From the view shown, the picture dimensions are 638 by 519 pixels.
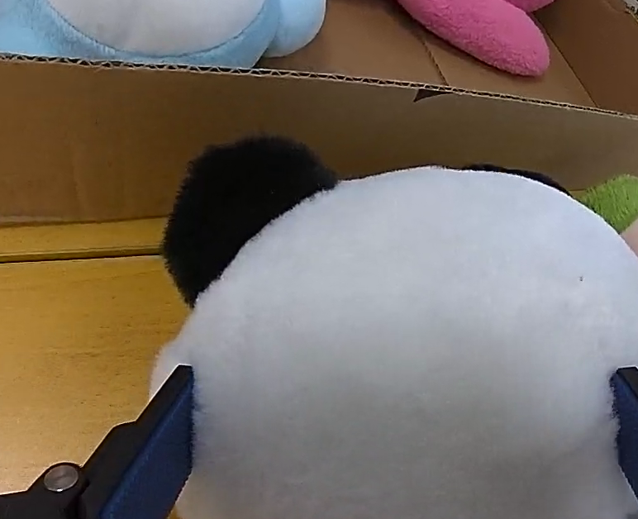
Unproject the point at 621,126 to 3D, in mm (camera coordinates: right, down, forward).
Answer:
(158, -70, 228)

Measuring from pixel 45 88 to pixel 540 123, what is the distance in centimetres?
19.4

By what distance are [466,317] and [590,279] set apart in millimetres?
32

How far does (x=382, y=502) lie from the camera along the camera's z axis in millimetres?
98

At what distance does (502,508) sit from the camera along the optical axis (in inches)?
3.72

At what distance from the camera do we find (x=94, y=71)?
4.72 inches

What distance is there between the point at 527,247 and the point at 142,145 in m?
0.120

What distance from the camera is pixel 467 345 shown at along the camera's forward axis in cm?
10.0

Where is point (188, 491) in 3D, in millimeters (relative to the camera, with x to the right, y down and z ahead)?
(-34, 56, 113)

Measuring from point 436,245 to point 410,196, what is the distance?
0.016m

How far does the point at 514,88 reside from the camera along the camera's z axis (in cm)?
32.3

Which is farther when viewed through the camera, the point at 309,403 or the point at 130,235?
the point at 130,235

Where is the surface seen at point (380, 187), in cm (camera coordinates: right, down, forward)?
(1.5, -1.8, 12.3)

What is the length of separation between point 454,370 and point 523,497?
33 mm

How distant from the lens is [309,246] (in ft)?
0.366

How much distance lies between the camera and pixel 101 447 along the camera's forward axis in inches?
3.29

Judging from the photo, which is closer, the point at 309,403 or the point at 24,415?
the point at 309,403

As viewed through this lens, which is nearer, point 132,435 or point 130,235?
point 132,435

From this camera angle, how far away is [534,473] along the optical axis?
3.70 inches

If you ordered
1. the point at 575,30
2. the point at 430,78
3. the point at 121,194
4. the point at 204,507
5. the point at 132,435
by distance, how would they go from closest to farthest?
1. the point at 132,435
2. the point at 204,507
3. the point at 121,194
4. the point at 430,78
5. the point at 575,30

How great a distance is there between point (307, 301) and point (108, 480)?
0.177 feet

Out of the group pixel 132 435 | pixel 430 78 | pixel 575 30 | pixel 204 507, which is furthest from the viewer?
pixel 575 30

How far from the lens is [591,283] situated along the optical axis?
103 millimetres
